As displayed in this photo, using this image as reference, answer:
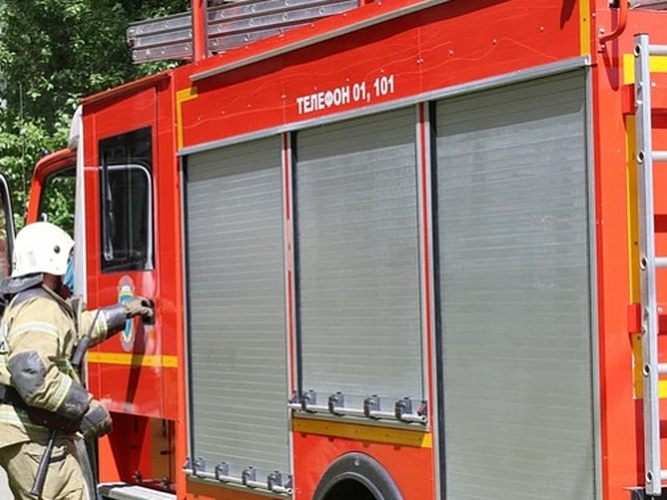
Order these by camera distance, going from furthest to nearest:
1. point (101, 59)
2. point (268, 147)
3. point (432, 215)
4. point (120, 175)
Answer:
point (101, 59), point (120, 175), point (268, 147), point (432, 215)

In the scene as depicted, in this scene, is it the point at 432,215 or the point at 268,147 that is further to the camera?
the point at 268,147

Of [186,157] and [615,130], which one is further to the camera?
[186,157]

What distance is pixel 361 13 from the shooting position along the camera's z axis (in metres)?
5.95

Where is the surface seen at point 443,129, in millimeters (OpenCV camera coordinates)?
(436, -479, 5344)

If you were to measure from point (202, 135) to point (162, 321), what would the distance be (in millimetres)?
1100

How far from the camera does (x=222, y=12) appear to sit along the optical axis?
7.53m

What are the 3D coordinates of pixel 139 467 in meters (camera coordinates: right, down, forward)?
(-1.19, 1.33, 8.10)

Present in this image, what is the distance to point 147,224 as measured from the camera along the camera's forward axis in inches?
301

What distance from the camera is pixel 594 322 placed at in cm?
456

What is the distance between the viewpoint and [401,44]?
5633 mm

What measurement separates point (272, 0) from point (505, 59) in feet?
8.80

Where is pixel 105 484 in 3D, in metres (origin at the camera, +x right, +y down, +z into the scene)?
(-1.41, 1.45, 8.15)

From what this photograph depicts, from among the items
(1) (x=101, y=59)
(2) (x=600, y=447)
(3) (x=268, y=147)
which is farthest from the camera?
(1) (x=101, y=59)

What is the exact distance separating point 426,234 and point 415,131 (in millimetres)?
428

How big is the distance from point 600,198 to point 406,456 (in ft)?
4.87

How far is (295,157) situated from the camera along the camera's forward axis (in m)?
6.36

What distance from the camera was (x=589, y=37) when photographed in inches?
181

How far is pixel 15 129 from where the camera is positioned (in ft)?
56.0

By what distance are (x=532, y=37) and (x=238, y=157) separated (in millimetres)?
2299

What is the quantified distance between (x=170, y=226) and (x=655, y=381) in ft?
11.7

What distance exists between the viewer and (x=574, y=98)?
4687mm

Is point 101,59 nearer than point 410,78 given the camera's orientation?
No
